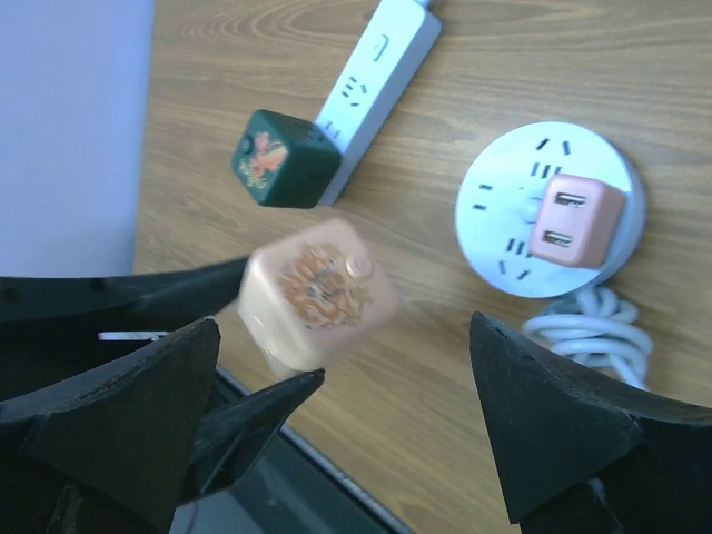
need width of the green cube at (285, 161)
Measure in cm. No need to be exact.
Something like 7 centimetres.
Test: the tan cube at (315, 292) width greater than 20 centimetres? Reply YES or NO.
NO.
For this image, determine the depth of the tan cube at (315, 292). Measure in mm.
Its depth is about 191 millimetres.
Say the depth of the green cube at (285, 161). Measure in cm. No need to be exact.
Approximately 31 centimetres.
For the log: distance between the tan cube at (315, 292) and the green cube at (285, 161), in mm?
About 152 millimetres apart.
